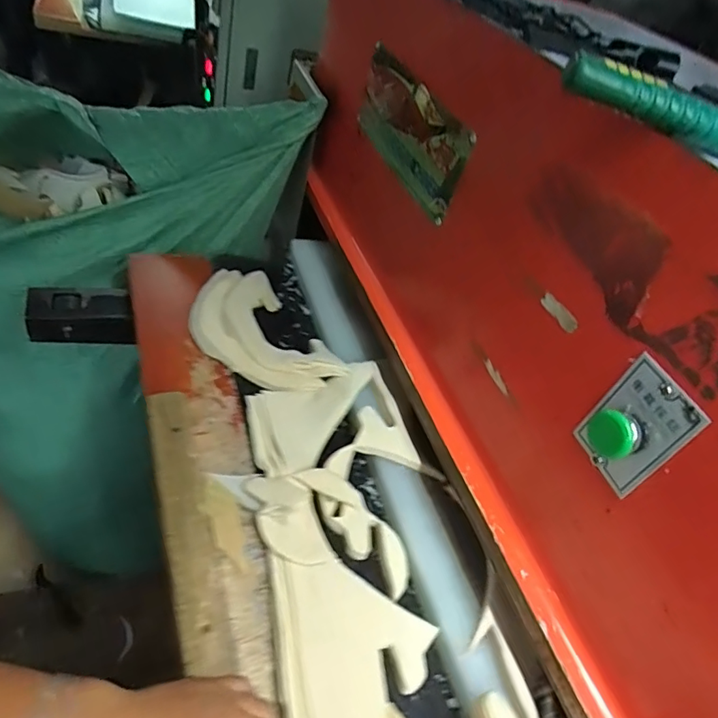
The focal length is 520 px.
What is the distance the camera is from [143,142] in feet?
2.646

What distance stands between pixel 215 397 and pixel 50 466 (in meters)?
0.585

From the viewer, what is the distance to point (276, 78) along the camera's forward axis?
3.923 ft

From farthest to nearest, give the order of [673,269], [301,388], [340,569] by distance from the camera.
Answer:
[301,388]
[340,569]
[673,269]

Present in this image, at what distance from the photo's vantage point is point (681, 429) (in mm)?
330

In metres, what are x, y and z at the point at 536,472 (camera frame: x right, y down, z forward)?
(0.216, 0.139, 0.631)

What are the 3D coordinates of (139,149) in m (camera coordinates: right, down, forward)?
(-0.343, -0.328, 0.807)

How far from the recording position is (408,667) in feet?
1.545

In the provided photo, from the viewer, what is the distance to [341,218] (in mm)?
859

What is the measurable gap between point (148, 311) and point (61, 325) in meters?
0.133

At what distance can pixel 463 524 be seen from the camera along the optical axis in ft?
1.802

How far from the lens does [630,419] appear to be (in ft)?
1.173

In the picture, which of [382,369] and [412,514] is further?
[382,369]

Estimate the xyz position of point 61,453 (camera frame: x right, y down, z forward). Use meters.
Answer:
(-0.569, 0.180, 0.988)

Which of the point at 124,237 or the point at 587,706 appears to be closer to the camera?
the point at 587,706

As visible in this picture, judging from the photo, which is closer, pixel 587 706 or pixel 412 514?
pixel 587 706

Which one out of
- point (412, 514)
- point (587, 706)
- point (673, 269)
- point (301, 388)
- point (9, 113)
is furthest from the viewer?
point (9, 113)

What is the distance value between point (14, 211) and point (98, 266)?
0.148 meters

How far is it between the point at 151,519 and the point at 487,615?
762 millimetres

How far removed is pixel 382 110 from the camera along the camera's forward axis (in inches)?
27.41

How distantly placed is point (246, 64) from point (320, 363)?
0.830m

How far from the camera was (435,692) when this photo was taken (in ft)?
1.538

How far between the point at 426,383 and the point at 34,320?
511 mm
